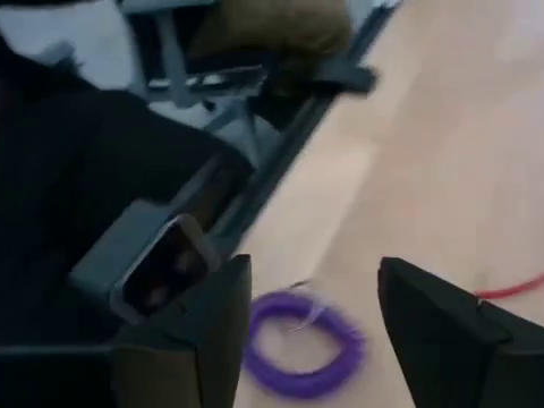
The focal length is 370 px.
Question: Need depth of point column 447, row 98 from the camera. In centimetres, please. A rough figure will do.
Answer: 23 centimetres

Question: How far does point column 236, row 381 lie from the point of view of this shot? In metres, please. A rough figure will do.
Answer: 0.09 metres

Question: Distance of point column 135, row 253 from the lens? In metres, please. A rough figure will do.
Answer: 0.13 metres

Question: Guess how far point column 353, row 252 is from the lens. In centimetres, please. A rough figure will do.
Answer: 17 centimetres

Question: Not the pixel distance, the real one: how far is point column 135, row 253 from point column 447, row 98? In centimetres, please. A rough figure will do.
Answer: 20 centimetres

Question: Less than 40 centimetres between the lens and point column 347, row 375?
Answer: yes

